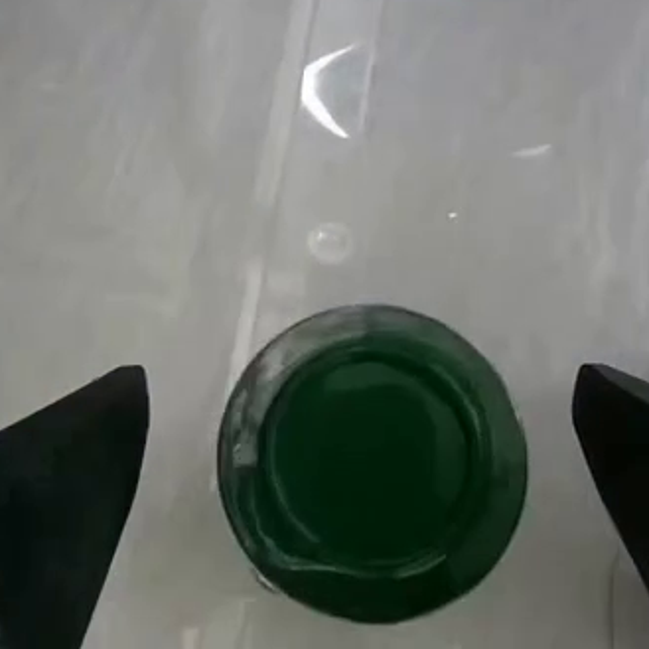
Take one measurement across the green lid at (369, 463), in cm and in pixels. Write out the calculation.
True span ≈ 4.5 cm
Endpoints: (219, 463), (525, 463)
Span in pixels = 525 − 219 = 306 px
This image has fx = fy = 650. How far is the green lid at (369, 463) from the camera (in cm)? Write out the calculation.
Distance = focal length × true span / span in pixels = 650 × 4.5 / 306 = 9.6 cm
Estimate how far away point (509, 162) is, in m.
0.229
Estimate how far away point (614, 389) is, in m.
0.098
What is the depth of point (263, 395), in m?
0.096
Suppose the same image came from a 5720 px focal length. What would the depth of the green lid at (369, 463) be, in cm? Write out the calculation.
Distance = focal length × true span / span in pixels = 5720 × 4.5 / 306 = 84.1 cm
